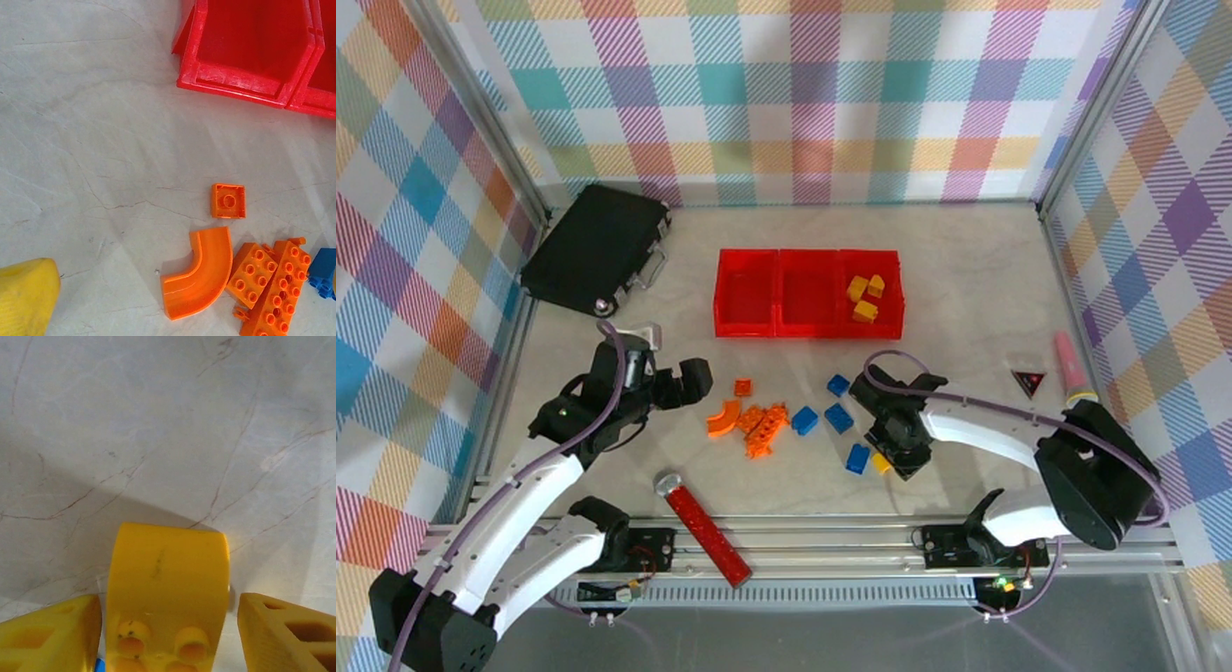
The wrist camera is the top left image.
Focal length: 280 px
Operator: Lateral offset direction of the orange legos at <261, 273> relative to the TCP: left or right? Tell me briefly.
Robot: Hmm, right.
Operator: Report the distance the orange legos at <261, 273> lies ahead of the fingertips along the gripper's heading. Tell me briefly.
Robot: About 112 mm.
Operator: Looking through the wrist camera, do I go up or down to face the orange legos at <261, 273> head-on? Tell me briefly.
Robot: Direction: down.
